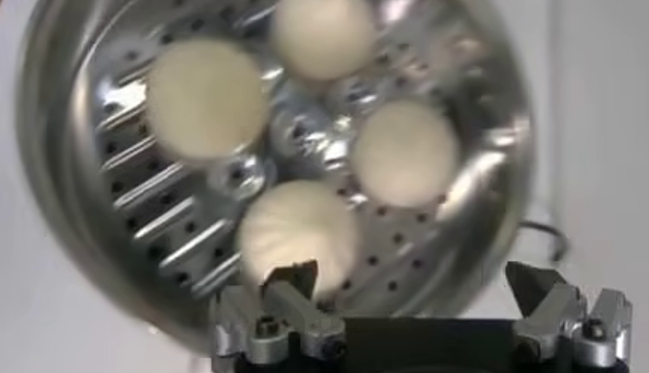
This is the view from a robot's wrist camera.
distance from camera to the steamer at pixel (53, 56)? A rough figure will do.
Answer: 27 cm
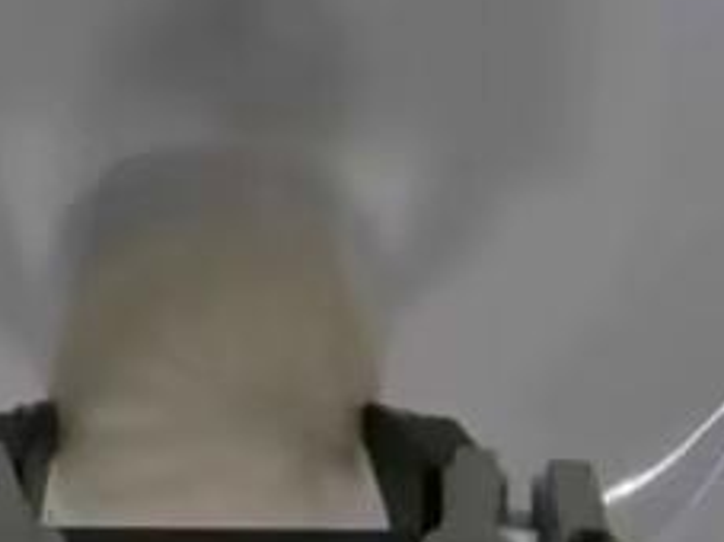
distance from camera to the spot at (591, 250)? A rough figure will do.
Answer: 28 cm
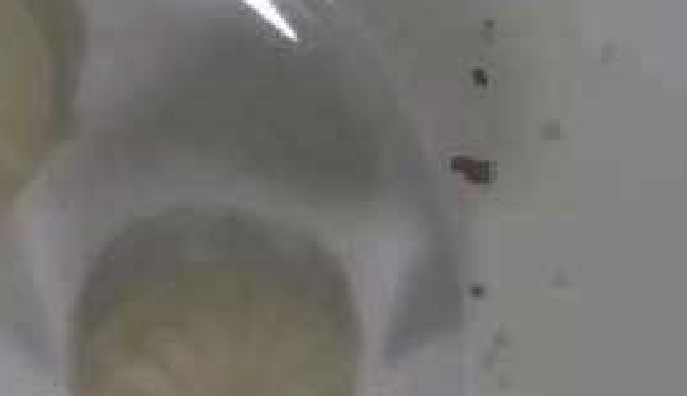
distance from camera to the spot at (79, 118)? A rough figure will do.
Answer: 23 cm
